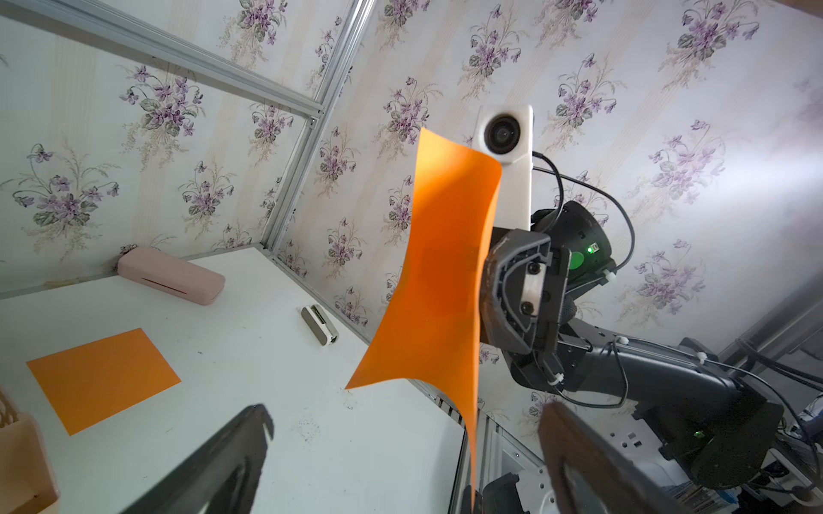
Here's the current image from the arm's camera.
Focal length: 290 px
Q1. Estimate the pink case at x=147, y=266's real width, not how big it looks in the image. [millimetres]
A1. 68mm

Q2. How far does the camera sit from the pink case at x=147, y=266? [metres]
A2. 0.538m

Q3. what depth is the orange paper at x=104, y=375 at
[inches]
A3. 15.7in

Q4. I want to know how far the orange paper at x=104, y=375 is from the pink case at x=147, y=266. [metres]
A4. 0.206m

